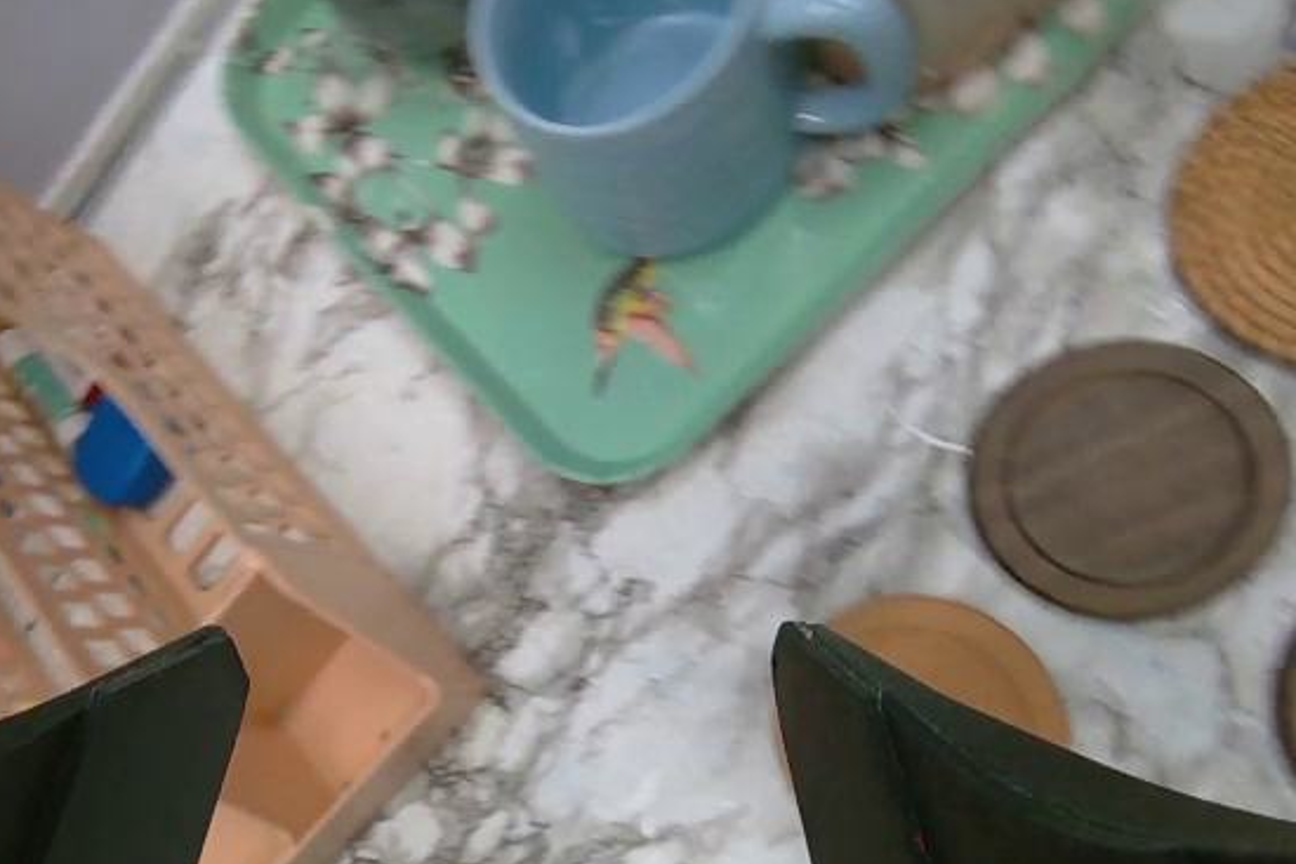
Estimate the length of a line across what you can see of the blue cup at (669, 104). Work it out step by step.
Actual size ≈ 13.1 cm
Edges: (498, 104), (901, 104)
Apparent size = 901 − 498 = 403 px
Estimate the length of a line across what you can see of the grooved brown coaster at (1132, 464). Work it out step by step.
Actual size ≈ 8.8 cm
Edges: (1129, 342), (1129, 617)
Apparent size = 617 − 342 = 275 px
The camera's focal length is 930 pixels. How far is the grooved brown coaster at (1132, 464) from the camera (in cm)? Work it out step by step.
Depth = focal length × actual size / apparent size = 930 × 8.8 / 275 = 29.8 cm
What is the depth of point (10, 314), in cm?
32.1
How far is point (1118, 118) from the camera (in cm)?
30.9
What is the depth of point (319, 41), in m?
0.432
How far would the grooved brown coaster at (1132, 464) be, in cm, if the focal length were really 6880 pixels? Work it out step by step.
Depth = focal length × actual size / apparent size = 6880 × 8.8 / 275 = 220.2 cm
